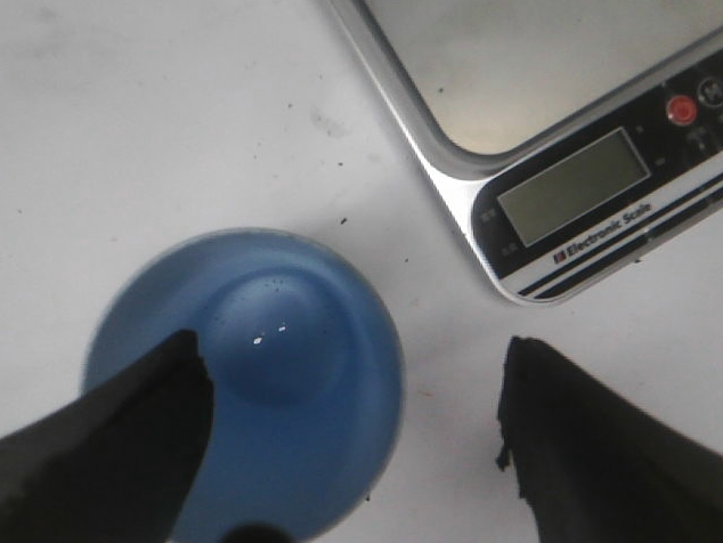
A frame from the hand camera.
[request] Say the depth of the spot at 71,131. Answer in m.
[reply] 0.212
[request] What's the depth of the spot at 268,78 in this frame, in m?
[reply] 0.217
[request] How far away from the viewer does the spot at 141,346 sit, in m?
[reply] 0.167
